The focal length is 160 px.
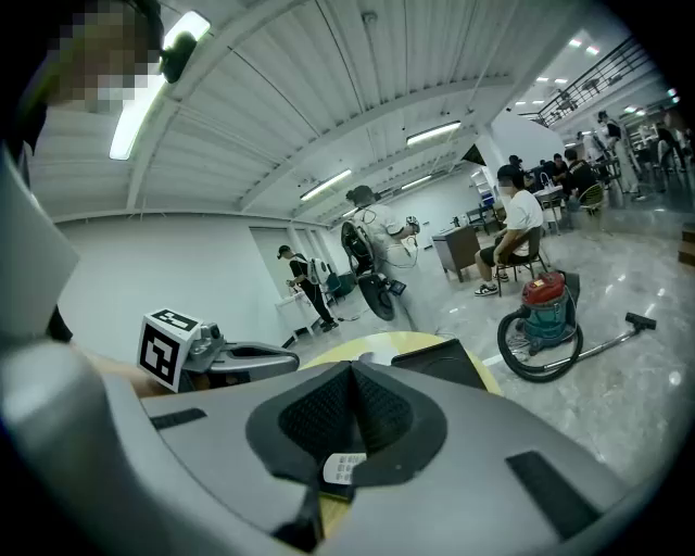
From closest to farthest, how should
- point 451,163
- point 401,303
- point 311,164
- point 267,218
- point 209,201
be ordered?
point 401,303
point 209,201
point 311,164
point 267,218
point 451,163

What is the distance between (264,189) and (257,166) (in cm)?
41.5

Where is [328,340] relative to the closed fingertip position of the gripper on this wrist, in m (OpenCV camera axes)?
(-0.327, 0.874, 2.310)

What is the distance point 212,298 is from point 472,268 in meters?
4.068

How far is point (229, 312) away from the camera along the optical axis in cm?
206.9

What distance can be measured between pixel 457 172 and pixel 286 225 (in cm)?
555.1

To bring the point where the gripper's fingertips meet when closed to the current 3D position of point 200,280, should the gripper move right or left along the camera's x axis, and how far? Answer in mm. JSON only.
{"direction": "left", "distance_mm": 2060}

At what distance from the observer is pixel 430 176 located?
4.345 m

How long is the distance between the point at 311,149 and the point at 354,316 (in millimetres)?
2828

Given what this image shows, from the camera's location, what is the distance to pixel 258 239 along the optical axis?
320.5cm

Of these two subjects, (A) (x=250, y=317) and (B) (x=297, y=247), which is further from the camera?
(B) (x=297, y=247)

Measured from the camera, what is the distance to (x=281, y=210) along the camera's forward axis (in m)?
3.829

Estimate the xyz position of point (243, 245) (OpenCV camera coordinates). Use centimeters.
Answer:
(-197.3, -63.1, 270.0)

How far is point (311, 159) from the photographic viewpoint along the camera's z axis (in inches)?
96.31

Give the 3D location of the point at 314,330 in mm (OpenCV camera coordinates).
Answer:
(-700, 989, 3081)

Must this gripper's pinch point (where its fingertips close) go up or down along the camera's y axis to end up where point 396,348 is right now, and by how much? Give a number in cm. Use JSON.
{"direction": "down", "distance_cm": 14.5}

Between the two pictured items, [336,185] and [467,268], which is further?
[336,185]

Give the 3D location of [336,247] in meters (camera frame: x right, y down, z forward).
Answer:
(-0.450, -1.044, 5.121)

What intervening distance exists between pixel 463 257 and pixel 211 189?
391.5 centimetres

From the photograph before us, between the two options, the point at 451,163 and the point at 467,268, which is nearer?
the point at 467,268

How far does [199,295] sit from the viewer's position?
5.670 feet

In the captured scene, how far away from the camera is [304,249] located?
456.4 cm

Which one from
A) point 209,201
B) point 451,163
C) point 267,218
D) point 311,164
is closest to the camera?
point 209,201

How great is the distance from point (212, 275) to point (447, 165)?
6.656m

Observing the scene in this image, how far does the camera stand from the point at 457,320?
4.844 feet

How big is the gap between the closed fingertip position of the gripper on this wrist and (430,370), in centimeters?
22.4

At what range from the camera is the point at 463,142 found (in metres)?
3.267
